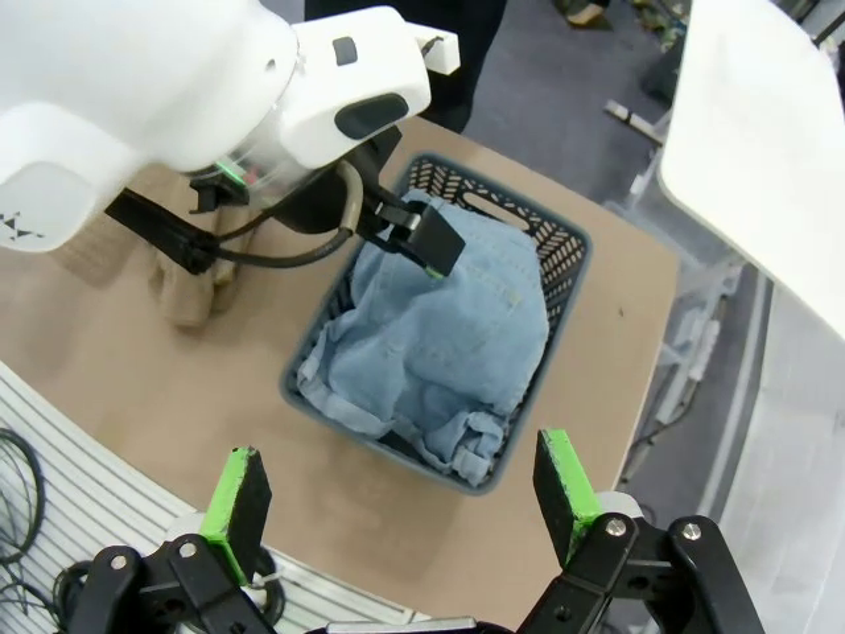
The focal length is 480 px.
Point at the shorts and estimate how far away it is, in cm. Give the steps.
Location: (437, 330)
Edge pixels: (350, 291), (532, 374)
Size in the image = √((532 - 350)² + (374 - 291)²) = 200 px
Physical size ≈ 18.9 cm
Distance from the camera = focal length · physical size / size in the image = 480 · 18.9 / 200 = 45.4 cm
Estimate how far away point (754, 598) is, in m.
1.07
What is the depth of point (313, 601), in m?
0.61
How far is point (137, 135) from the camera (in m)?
0.15
